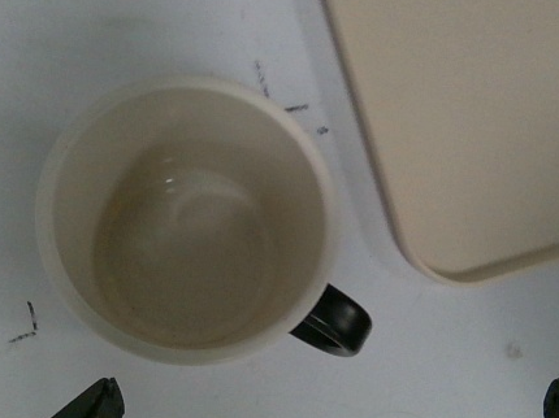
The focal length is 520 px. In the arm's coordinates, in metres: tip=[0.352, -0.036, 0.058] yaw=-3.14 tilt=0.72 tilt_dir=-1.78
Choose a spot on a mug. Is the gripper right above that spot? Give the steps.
Mug: pixel (187, 217)
Where the gripper would land: (230, 371)
Gap right in the image ≈ -0.024 m
Gap up in the image ≈ 0.073 m
Image right, in the arm's axes = (cos(yaw), sin(yaw)) = (cos(-3.14), sin(-3.14)) = (-1.000, -0.002)
Image up, in the arm's axes = (-sin(yaw), cos(yaw)) = (0.002, -1.000)
Move = gap right * image right + gap up * image up = -0.024 * (-1.000, -0.002) + 0.073 * (0.002, -1.000) = (0.024, -0.073) m
New position = tip + move = (0.352, -0.036) + (0.024, -0.073) = (0.376, -0.109) m
Distance to move = sqrt(0.024^2 + (-0.073)^2) = 0.077 m
Lined up (within 0.02 m)? 0.077 >= 0.02, so no
